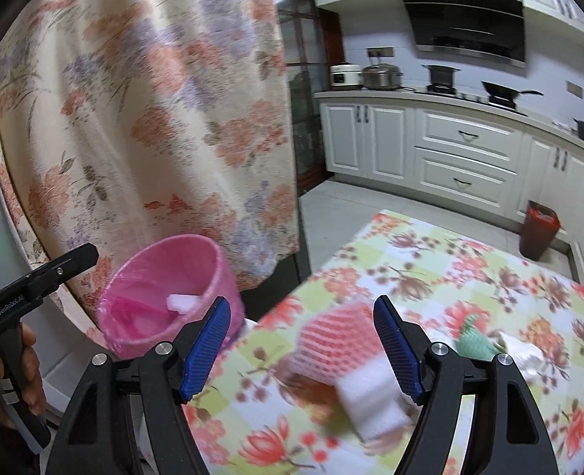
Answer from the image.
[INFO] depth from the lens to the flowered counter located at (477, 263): 13.0 inches.
